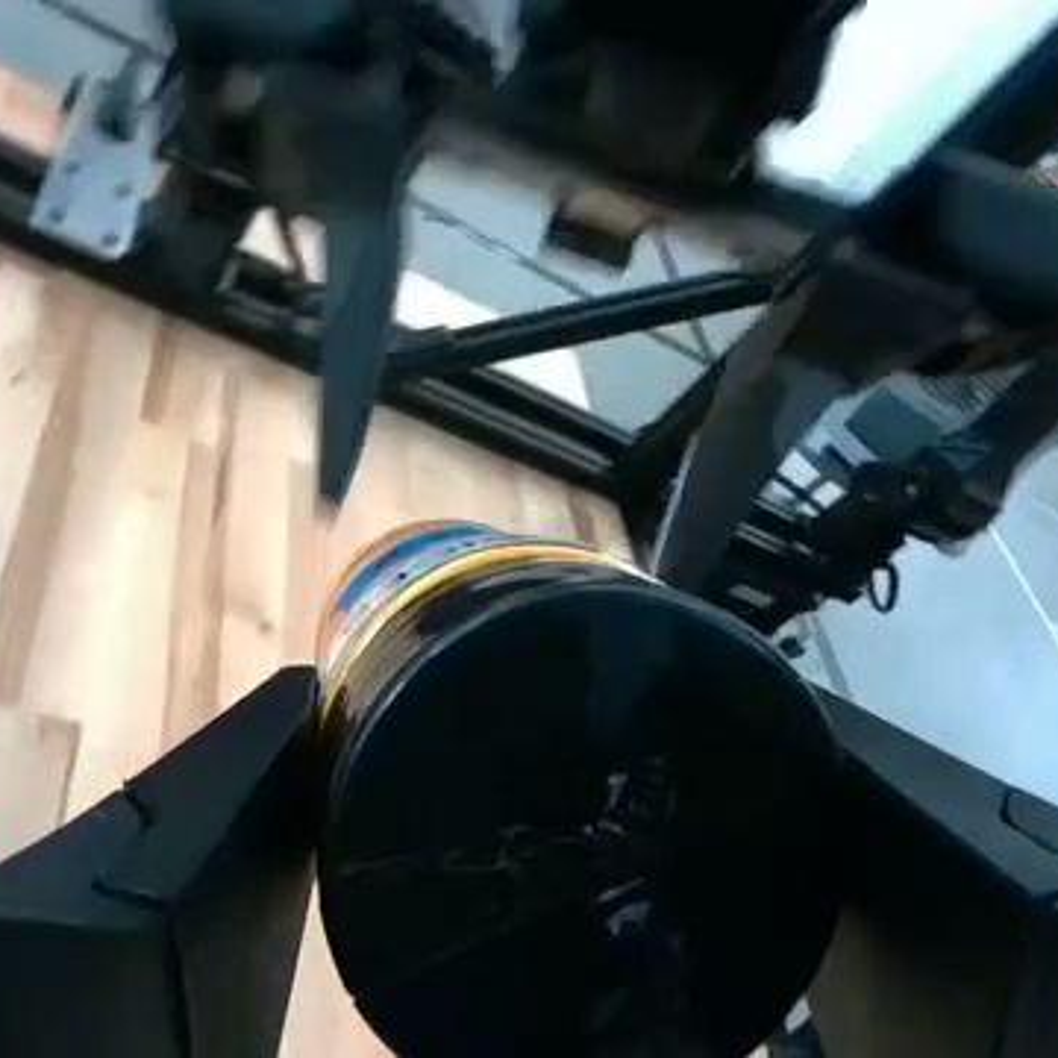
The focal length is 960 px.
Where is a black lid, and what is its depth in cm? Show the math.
Position in the image: (577, 886)
Opposite edges: (327, 815), (830, 815)
Apparent span = 830 − 327 = 503 px
Physical span ≈ 4.2 cm
Distance from the camera = focal length × physical span ÷ apparent span = 960 × 4.2 ÷ 503 = 8.0 cm
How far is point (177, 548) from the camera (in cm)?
46.5
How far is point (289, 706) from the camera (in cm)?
9.2
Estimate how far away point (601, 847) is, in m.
0.080
